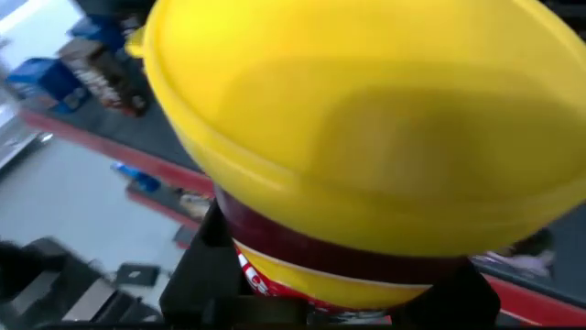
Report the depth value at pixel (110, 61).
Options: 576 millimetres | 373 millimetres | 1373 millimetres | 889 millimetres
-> 576 millimetres
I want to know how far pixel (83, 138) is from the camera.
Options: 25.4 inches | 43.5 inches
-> 25.4 inches
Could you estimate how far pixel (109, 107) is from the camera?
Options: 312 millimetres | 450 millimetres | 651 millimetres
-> 651 millimetres
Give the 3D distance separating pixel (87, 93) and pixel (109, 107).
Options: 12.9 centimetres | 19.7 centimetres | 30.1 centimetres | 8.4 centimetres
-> 12.9 centimetres
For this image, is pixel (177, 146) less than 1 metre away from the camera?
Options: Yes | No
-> Yes
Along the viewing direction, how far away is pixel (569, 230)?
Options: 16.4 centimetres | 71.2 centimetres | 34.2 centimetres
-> 34.2 centimetres
